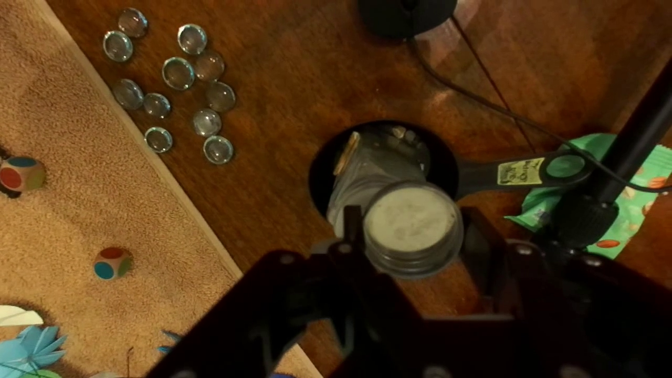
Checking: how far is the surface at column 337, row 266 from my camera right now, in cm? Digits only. 11.6
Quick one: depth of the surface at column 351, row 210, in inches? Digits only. 6.2
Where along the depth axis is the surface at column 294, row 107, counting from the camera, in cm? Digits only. 26.5
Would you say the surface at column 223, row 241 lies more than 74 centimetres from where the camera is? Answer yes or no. No
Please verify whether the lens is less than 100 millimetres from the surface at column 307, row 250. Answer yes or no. No
